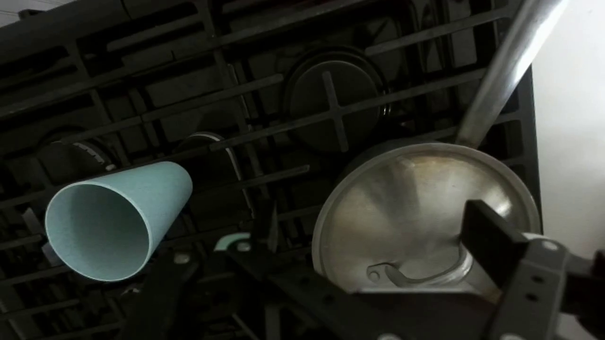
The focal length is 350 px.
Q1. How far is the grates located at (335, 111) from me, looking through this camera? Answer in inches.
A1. 15 inches.

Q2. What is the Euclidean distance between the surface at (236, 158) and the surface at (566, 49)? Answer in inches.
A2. 15 inches.

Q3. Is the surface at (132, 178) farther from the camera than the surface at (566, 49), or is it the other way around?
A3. The surface at (566, 49).

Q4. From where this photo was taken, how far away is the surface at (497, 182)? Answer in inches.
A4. 12 inches.

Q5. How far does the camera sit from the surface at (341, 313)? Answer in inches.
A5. 3 inches.

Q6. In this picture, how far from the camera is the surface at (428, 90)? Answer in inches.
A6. 14 inches.

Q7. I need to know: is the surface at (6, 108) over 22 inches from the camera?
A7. No.

